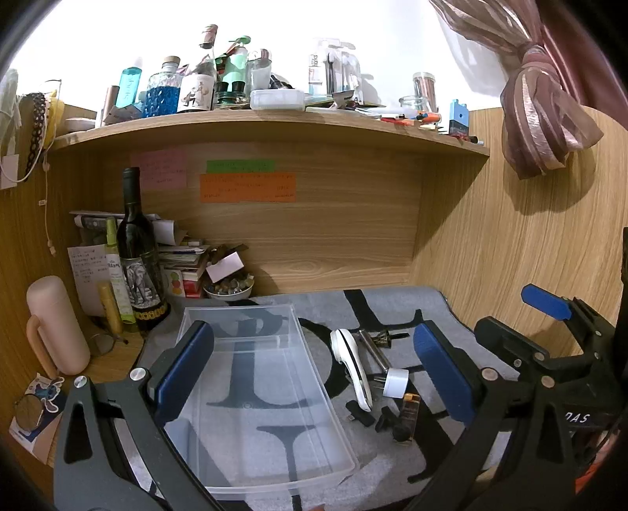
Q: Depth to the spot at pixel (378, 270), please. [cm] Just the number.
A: 61.2
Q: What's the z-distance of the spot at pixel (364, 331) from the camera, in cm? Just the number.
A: 39.6
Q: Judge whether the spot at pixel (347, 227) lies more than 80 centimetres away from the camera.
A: Nope.
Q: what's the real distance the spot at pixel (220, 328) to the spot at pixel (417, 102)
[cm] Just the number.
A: 54.8
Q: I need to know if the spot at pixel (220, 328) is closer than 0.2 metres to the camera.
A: Nope.
